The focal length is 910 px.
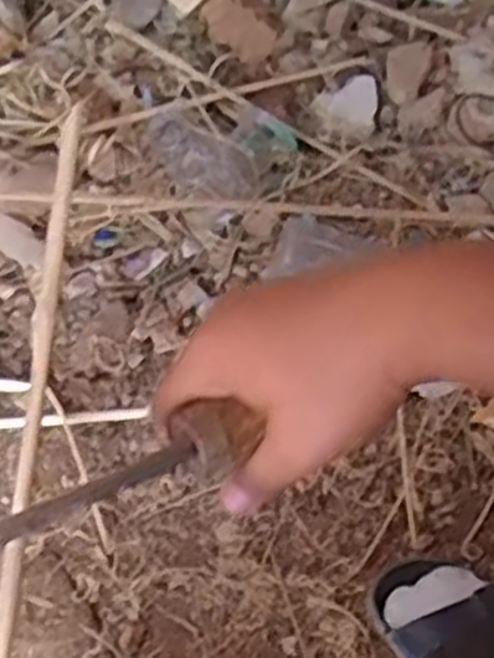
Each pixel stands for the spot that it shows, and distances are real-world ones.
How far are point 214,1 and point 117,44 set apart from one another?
0.118m

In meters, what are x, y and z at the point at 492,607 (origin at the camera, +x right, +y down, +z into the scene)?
(0.196, 0.223, 0.704)

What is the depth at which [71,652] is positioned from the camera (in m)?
0.761

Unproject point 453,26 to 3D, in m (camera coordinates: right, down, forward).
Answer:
(0.239, -0.347, 1.067)

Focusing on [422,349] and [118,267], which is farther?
[118,267]

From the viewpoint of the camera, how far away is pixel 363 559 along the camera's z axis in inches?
31.38

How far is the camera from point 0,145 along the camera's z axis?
0.980 m

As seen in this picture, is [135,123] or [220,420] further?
[135,123]

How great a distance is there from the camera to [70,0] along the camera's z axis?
3.635 ft

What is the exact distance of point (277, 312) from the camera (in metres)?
0.355

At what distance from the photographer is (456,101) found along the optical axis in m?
1.003

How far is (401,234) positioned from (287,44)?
0.269m

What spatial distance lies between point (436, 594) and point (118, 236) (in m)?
0.484

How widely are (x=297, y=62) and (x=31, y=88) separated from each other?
291 mm

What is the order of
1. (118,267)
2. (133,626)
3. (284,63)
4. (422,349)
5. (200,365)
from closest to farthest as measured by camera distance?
(422,349) < (200,365) < (133,626) < (118,267) < (284,63)

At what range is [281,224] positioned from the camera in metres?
0.943

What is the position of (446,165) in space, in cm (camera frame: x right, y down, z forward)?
(21.3, -17.3, 97.6)

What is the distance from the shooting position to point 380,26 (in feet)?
3.494

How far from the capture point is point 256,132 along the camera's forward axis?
100.9 centimetres

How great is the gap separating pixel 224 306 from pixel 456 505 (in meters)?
0.504

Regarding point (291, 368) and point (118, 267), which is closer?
point (291, 368)

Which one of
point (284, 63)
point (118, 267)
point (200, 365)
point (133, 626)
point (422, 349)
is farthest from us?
point (284, 63)

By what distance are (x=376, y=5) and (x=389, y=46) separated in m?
0.053
